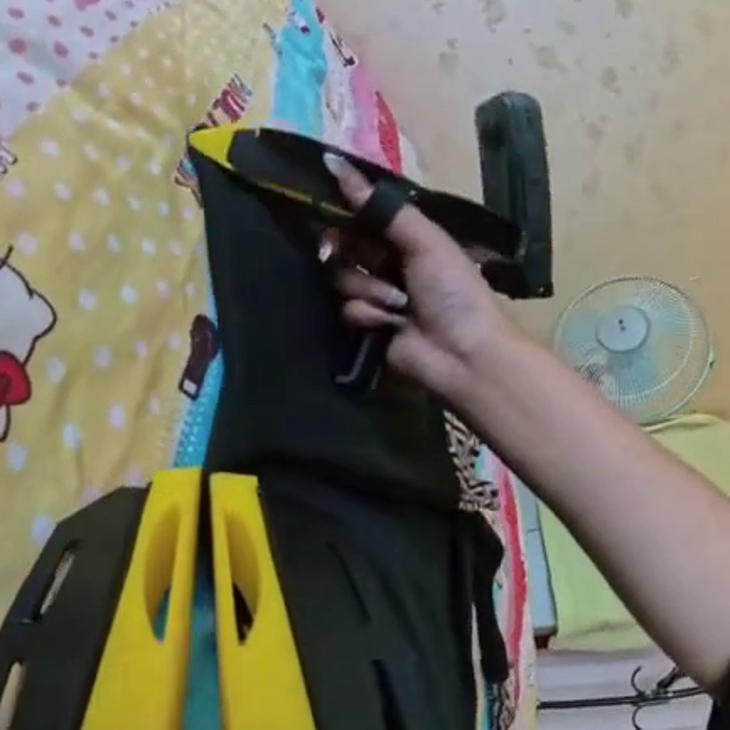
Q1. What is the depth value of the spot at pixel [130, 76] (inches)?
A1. 8.5 in.

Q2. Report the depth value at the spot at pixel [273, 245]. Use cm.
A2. The camera is 27.1 cm from the spot at pixel [273, 245].

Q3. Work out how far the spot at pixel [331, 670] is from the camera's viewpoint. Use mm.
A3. It's 67 mm away.

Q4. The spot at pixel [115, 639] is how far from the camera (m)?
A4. It's about 0.061 m away.

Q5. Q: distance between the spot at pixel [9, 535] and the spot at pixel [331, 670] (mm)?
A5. roughly 90 mm

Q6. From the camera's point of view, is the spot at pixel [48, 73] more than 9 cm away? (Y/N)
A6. Y.

